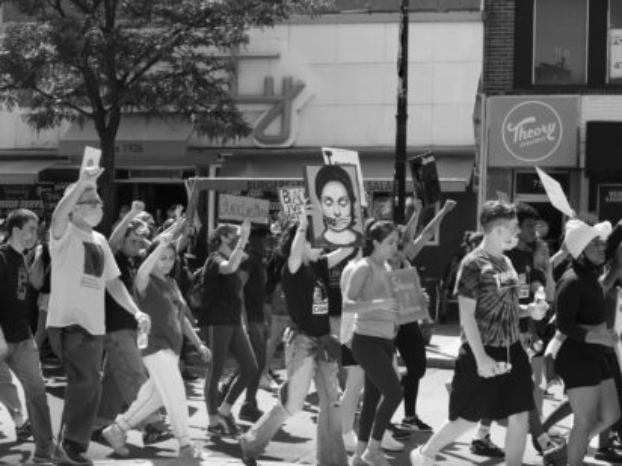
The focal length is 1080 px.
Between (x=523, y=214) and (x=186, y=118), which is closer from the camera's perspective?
(x=523, y=214)

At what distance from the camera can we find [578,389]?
6.76 metres

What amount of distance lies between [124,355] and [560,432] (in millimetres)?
3966

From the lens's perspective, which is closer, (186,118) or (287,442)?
(287,442)

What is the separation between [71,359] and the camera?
7137 mm

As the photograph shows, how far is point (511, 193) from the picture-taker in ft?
66.7

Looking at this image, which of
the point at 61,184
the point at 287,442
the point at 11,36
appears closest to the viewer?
the point at 287,442

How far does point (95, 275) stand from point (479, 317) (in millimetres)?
2568

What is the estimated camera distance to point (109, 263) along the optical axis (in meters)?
7.42

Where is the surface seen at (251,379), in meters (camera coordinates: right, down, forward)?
(-0.51, 1.25, 9.19)

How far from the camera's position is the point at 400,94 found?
16.3m

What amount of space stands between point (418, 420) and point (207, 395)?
6.25ft

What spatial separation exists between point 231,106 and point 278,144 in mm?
1960

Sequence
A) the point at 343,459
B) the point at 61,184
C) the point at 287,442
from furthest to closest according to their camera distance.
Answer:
the point at 61,184, the point at 287,442, the point at 343,459

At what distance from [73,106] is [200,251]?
152 inches

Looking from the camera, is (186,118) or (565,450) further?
(186,118)

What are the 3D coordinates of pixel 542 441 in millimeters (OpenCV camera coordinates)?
(1705, 1534, 7863)

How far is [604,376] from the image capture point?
270 inches

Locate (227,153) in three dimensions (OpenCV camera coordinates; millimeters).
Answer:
(-1760, -1683, 22793)

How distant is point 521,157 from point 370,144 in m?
3.68

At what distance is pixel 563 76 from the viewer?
19963mm

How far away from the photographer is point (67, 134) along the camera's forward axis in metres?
23.5

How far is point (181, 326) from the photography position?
882 cm
